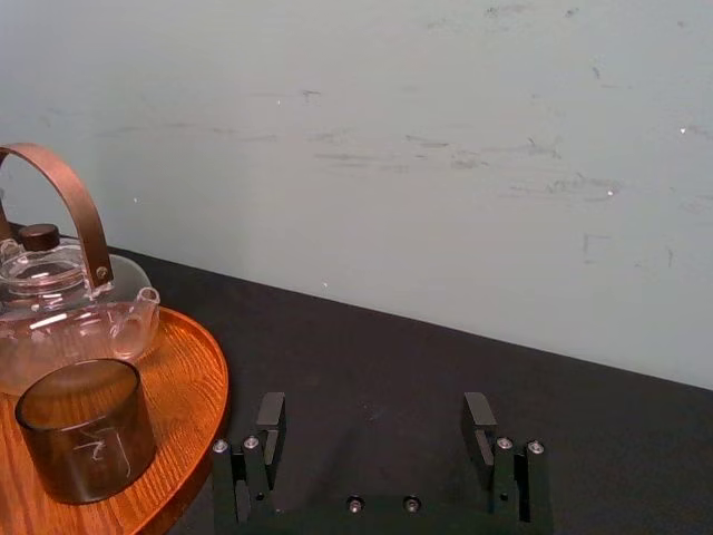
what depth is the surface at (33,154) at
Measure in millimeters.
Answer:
Roughly 308 mm from the viewpoint.
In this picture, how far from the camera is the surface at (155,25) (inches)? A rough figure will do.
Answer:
Approximately 18 in.
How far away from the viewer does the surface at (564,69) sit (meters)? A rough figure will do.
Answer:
0.32 m or so.
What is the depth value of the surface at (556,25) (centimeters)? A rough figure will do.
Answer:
Maybe 31 cm.
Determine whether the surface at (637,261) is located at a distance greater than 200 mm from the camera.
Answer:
yes
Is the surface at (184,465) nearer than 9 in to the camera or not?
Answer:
no
